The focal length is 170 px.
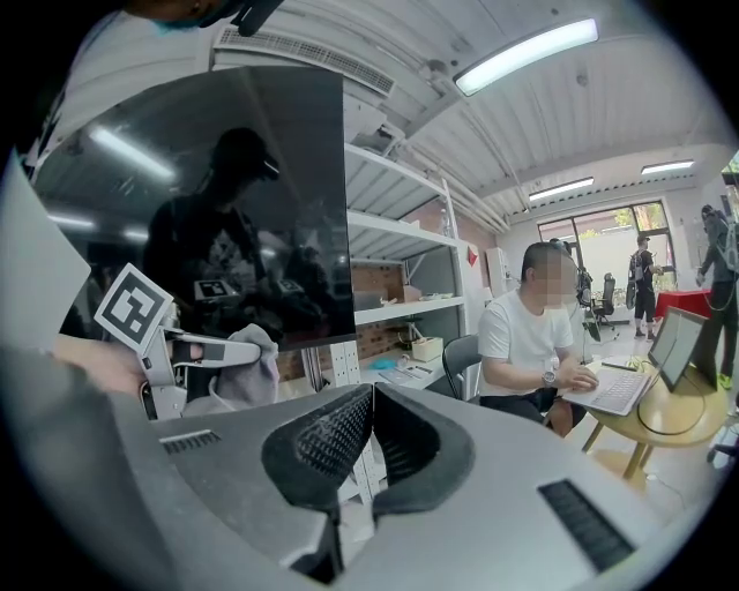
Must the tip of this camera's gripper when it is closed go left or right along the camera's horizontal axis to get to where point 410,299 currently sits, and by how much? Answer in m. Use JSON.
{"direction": "right", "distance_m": 0.270}

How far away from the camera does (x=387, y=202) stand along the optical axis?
137.5 centimetres

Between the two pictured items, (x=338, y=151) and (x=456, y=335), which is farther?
(x=456, y=335)

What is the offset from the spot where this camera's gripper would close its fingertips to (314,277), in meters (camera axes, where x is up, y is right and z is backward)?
(0.087, -0.089, -0.170)

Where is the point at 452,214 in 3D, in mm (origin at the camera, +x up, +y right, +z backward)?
(677, 631, -1247)

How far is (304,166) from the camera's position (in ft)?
0.850

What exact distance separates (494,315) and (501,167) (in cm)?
308.3

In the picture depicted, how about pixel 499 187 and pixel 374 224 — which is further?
pixel 499 187

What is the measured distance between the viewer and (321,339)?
279mm

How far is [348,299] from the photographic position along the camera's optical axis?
30.1cm

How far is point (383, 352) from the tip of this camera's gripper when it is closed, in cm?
158.0

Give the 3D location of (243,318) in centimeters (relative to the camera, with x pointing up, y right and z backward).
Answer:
(-3.0, -19.8, -22.8)

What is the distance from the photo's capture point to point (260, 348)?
0.644ft

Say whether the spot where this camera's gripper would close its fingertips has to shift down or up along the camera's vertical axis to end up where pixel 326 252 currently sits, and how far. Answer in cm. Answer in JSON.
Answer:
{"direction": "up", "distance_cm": 13.1}

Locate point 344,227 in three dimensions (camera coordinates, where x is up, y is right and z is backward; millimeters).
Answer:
(126, -51, -296)

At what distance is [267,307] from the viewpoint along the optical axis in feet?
0.803

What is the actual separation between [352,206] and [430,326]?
1295 mm

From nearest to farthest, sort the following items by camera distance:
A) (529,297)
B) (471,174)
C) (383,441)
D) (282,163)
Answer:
(383,441) < (282,163) < (529,297) < (471,174)

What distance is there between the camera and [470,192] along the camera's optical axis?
2.265 m

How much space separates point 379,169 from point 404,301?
2.926 ft

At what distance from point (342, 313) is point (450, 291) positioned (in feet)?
4.273

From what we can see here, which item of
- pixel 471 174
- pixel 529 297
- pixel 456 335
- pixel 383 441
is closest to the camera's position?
pixel 383 441

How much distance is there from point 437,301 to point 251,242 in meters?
0.999

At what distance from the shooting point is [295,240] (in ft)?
0.859

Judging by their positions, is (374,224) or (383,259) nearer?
(374,224)

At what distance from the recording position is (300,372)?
1.169m

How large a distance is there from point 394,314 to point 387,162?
0.915 metres
